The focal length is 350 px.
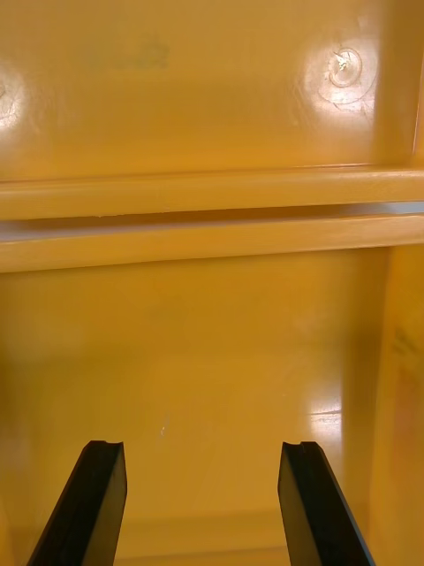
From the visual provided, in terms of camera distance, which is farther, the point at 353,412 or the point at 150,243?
the point at 353,412

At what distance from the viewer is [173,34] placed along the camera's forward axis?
197 millimetres

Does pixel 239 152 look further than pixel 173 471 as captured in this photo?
No

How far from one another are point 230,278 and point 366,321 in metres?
0.105

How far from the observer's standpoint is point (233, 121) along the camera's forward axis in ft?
0.694

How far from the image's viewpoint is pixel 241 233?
166 mm

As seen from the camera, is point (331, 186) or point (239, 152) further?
point (239, 152)

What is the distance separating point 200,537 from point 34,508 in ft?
0.463

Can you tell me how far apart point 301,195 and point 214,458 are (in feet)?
0.709

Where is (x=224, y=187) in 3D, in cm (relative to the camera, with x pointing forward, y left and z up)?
(16.0, -0.9, 4.4)

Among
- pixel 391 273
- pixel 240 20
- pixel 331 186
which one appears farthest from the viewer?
pixel 391 273

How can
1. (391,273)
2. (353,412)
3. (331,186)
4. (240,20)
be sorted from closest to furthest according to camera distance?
(331,186) < (240,20) < (391,273) < (353,412)

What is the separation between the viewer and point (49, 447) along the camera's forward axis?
0.876 feet

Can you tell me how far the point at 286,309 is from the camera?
0.245 m

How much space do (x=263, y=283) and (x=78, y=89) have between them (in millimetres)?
166

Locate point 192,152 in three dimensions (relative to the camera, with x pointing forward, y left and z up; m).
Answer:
(0.215, 0.008, 0.080)

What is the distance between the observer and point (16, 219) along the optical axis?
161 mm

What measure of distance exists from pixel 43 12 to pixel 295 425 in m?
0.318

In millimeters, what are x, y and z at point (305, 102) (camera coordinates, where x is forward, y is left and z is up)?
(210, -61, 110)

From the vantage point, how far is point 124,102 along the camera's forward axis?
20.6cm

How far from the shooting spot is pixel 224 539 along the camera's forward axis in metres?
0.298

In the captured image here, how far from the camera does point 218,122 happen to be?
0.211m

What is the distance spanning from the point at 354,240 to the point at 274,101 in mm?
103
